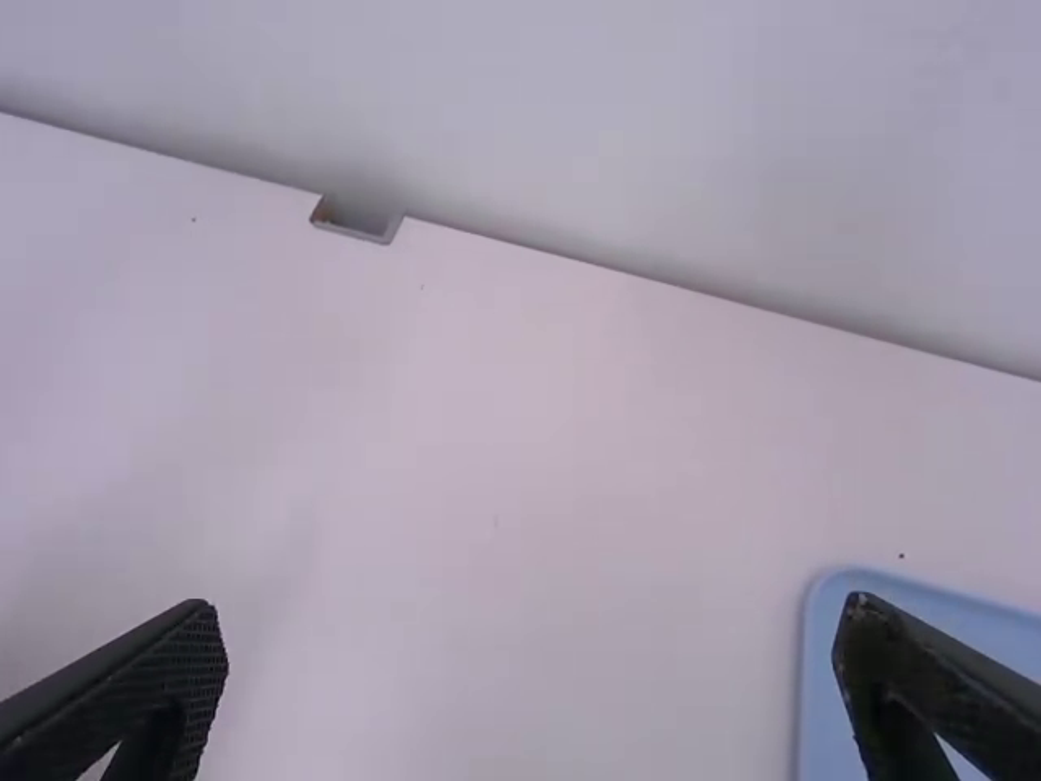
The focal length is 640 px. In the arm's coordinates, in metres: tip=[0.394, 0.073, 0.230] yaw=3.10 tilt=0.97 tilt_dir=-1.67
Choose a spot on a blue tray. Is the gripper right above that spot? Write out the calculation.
Blue tray: at (1006, 633)
Spot straight below the gripper: (486, 720)
Offset right in the picture ≈ 0.304 m
Offset up in the picture ≈ 0.045 m
Picture right, in the arm's axes = (cos(yaw), sin(yaw)) = (cos(3.10), sin(3.10)) = (-0.999, 0.042)
Picture up, in the arm's axes = (-sin(yaw), cos(yaw)) = (-0.042, -0.999)
Move = offset right · picture right + offset up · picture up = 0.304 · (-0.999, 0.042) + 0.045 · (-0.042, -0.999) = (-0.306, -0.032) m
Goal = tip + move = (0.394, 0.073) + (-0.306, -0.032) = (0.088, 0.041) m
Length of the move = √((-0.306)² + (-0.032)²) = 0.308 m
Lined up (within 0.02 m)? 0.308 ≥ 0.02, so no
